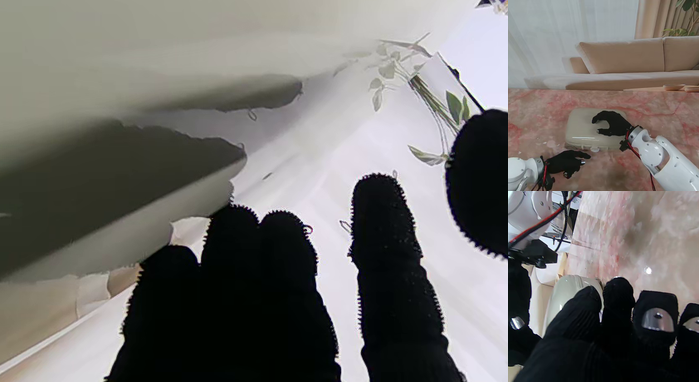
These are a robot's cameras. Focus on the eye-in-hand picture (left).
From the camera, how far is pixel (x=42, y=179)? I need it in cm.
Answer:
Maybe 8.9 cm.
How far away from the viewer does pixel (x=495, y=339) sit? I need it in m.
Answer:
Its depth is about 0.681 m.
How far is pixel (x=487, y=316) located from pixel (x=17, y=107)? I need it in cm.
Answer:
79.1 cm or so.
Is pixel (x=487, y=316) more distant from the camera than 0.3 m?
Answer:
Yes
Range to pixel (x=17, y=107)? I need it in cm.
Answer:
Its depth is about 7.5 cm.
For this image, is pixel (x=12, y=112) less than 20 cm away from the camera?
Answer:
Yes
